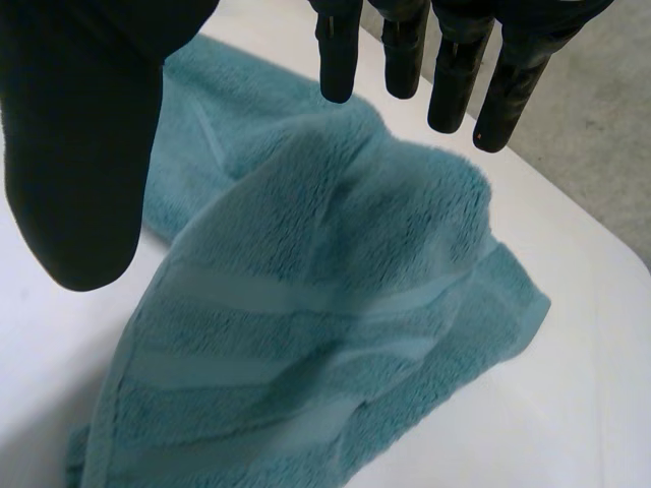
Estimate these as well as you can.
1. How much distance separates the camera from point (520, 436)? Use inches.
roughly 10.8 inches
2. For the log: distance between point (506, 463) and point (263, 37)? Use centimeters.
roughly 50.6 centimeters
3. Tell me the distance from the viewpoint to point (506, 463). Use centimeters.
roughly 25.4 centimeters
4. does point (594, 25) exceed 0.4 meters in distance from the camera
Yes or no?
yes
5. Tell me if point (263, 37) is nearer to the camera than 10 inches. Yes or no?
no
